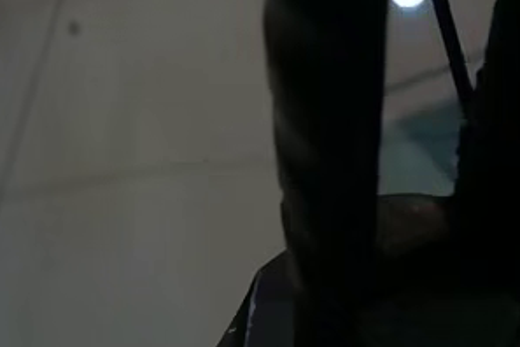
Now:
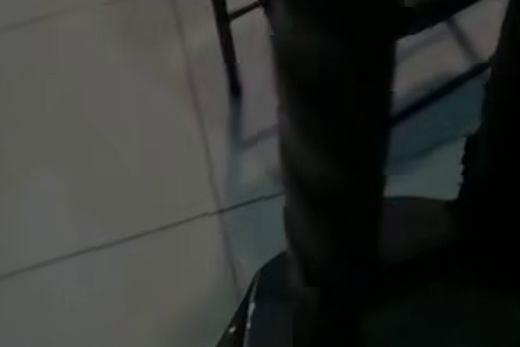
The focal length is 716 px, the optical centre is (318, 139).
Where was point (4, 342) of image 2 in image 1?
[149, 228]
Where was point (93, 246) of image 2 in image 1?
[231, 162]
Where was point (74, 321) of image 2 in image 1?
[209, 220]
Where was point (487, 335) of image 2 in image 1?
on the gripper
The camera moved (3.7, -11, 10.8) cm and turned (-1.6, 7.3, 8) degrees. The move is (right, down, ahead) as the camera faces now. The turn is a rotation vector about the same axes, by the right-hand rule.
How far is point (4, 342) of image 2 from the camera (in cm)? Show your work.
In image 1: (149, 228)
Lens distortion: small
Corrected for the turn = (149, 228) rotated by (1.6, -7.3, -8) degrees = (64, 241)
Parallax in y = 241 - 342 = -101 px
Pixels from centre = 241 - 139 = 102 px
Depth = (focal length * move down - pixels from centre * move ahead) / parallax = (716 * (-11) - 102 * 10.8) / (-101) = (-7876 - 1101.6) / (-101) = -8977.6 / (-101) = 88.9 cm
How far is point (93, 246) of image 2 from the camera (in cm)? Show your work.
In image 1: (231, 162)
Lens distortion: small
Corrected for the turn = (231, 162) rotated by (1.6, -7.3, -8) degrees = (140, 161)
Parallax in y = 161 - 246 = -85 px
Pixels from centre = 161 - 139 = 22 px
Depth = (focal length * move down - pixels from centre * move ahead) / parallax = (716 * (-11) - 22 * 10.8) / (-85) = (-7876 - 237.6) / (-85) = -8113.6 / (-85) = 95.5 cm
